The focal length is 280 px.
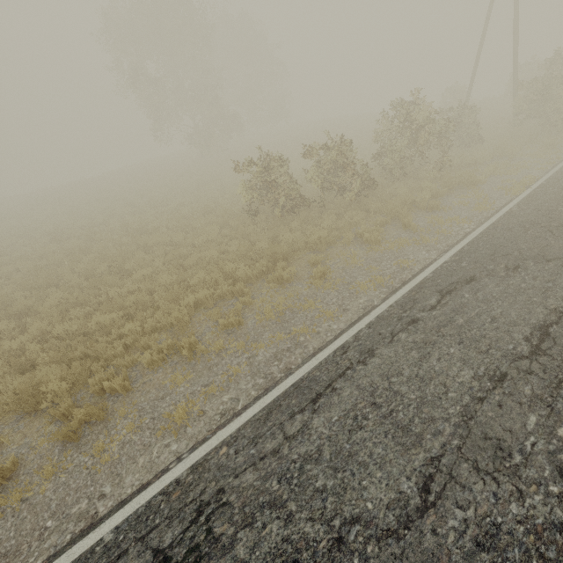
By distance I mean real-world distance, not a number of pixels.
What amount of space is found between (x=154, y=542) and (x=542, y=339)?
6.31 m

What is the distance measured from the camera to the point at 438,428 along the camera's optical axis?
12.4 ft

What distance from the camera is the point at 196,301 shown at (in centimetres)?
799

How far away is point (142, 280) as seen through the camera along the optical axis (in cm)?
947

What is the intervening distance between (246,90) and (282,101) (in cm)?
532

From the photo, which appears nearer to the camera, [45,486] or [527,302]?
[45,486]

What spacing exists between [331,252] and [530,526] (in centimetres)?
705

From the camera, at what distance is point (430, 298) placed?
6.03m

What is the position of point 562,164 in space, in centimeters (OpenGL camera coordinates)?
(1111, 464, -1112)

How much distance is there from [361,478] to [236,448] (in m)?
1.79

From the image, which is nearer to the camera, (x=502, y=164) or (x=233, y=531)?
(x=233, y=531)

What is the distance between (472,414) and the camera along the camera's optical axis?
3844 mm

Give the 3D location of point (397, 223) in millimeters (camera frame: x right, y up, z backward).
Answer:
(4026, 2005, -9797)

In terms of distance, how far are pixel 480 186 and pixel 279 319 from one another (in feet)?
34.1

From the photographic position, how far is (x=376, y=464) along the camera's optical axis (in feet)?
11.8

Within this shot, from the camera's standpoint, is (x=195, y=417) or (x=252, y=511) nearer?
(x=252, y=511)

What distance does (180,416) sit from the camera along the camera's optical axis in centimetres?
490

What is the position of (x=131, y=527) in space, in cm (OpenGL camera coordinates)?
(-191, -312, -358)

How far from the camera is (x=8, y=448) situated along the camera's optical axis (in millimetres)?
5121

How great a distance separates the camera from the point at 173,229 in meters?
13.7

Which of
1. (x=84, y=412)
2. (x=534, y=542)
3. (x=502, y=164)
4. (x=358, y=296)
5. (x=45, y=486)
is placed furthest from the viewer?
(x=502, y=164)

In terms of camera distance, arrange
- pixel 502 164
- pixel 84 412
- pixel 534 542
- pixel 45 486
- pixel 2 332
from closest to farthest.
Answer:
pixel 534 542
pixel 45 486
pixel 84 412
pixel 2 332
pixel 502 164

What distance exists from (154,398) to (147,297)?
142 inches
